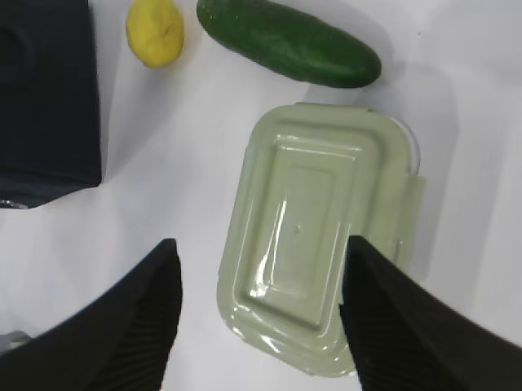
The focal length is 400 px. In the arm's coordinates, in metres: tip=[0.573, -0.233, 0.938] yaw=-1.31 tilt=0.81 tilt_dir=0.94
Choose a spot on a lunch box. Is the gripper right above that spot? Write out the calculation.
Lunch box: at (322, 236)
Spot straight below the gripper: (392, 256)
Offset right in the image: about -0.022 m
Offset up in the image: about 0.011 m
Image right, in the arm's axes = (cos(yaw), sin(yaw)) = (cos(-1.31), sin(-1.31)) = (0.258, -0.966)
Image up, in the arm's axes = (-sin(yaw), cos(yaw)) = (0.966, 0.258)
Move = offset right * image right + offset up * image up = -0.022 * (0.258, -0.966) + 0.011 * (0.966, 0.258) = (0.005, 0.024) m
Goal = tip + move = (0.573, -0.233) + (0.005, 0.024) = (0.578, -0.209) m
Length of the move = sqrt(0.005^2 + 0.024^2) = 0.025 m
Lined up (within 0.02 m)? 0.025 >= 0.02, so no
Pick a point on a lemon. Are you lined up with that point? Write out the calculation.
Lemon: at (154, 30)
Spot straight below the gripper: (392, 256)
Offset right in the image: about -0.182 m
Offset up in the image: about 0.194 m
Image right, in the arm's axes = (cos(yaw), sin(yaw)) = (cos(-1.31), sin(-1.31)) = (0.258, -0.966)
Image up, in the arm's axes = (-sin(yaw), cos(yaw)) = (0.966, 0.258)
Move = offset right * image right + offset up * image up = -0.182 * (0.258, -0.966) + 0.194 * (0.966, 0.258) = (0.140, 0.226) m
Goal = tip + move = (0.573, -0.233) + (0.140, 0.226) = (0.713, -0.007) m
Length of the move = sqrt(0.140^2 + 0.226^2) = 0.266 m
Lined up (within 0.02 m)? 0.266 >= 0.02, so no
